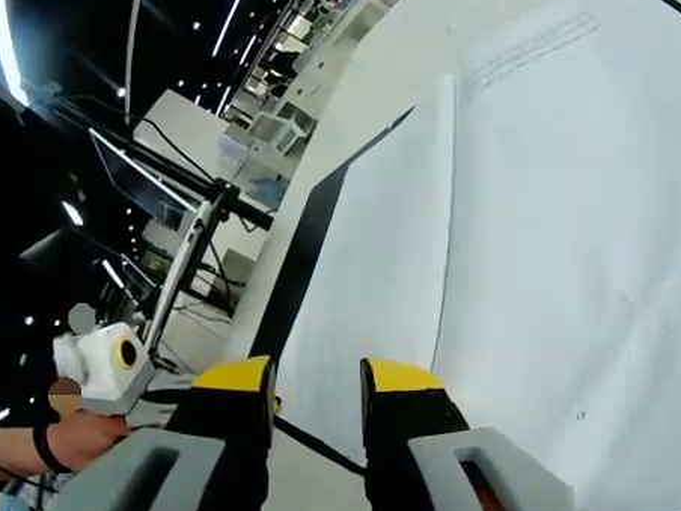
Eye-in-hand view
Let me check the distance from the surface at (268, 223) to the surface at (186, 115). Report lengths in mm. Straight line: 4417 millimetres.
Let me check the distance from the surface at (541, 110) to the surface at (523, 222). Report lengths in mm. Straight line: 71 millimetres.
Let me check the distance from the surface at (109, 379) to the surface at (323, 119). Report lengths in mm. Straight line: 682 millimetres.
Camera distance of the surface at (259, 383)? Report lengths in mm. The surface at (259, 383) sits about 89 millimetres away.
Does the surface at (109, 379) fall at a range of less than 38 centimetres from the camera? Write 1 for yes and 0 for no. 1
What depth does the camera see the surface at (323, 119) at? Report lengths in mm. Approximately 705 millimetres.
